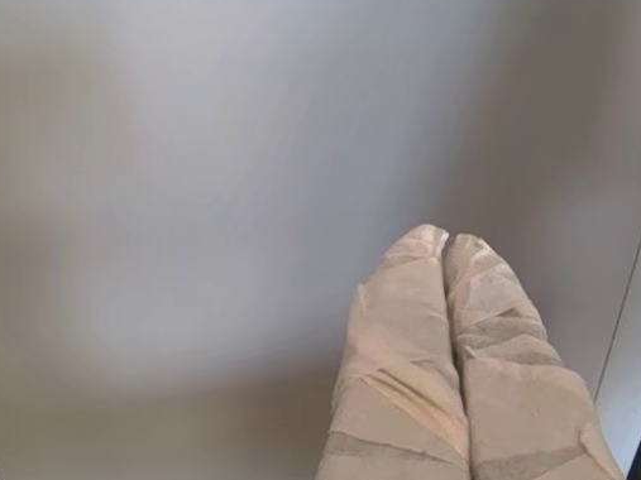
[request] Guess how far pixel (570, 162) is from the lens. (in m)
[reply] 0.517 m
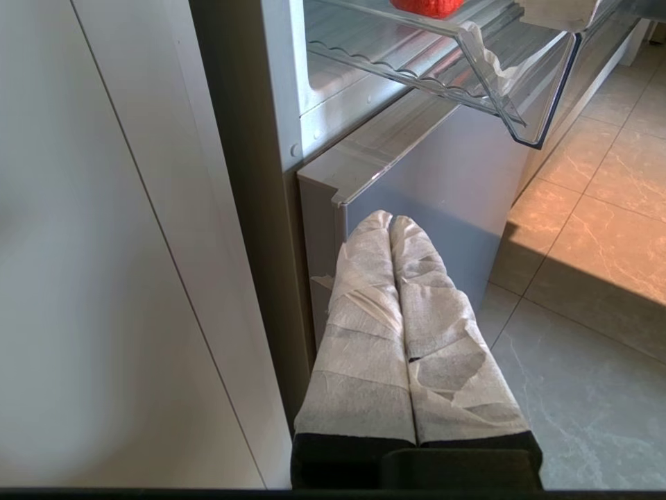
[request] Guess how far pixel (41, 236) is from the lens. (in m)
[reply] 0.260 m
